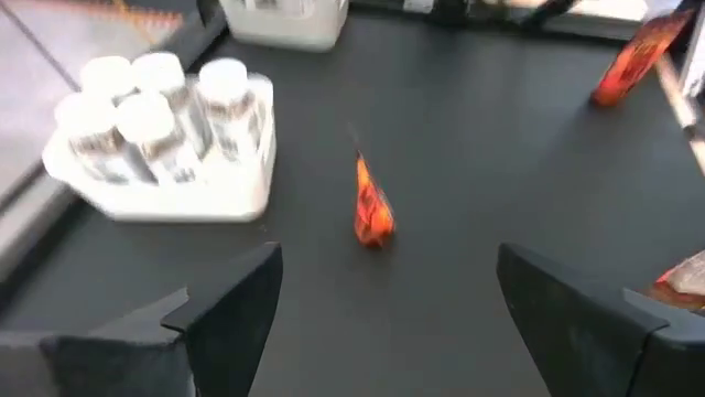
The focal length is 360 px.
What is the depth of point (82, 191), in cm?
32.9
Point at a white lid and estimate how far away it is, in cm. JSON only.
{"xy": [158, 71], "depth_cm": 33.9}
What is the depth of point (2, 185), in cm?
142.1
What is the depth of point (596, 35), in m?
0.590
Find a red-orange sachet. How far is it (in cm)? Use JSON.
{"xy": [647, 45], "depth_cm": 44.3}
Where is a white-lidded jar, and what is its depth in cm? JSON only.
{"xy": [148, 127], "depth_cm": 30.0}
